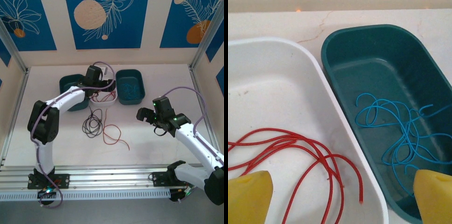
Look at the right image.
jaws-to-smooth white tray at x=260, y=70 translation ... Left 10.3 centimetres; up 1.9 centimetres; forward 16.1 centimetres
